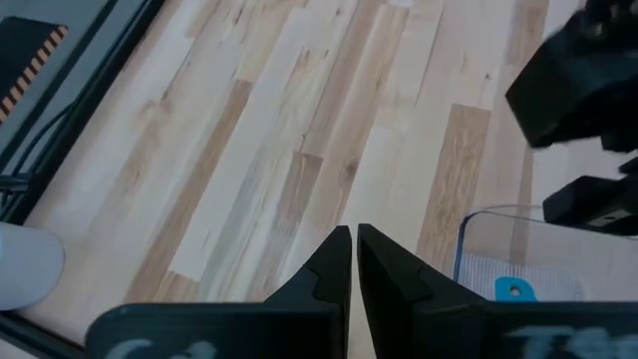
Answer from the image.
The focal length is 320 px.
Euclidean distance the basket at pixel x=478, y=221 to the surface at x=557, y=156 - 121 millimetres
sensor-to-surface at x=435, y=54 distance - 431 millimetres
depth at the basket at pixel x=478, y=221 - 348 millimetres
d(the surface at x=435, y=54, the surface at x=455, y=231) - 240 millimetres
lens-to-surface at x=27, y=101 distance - 1713 millimetres
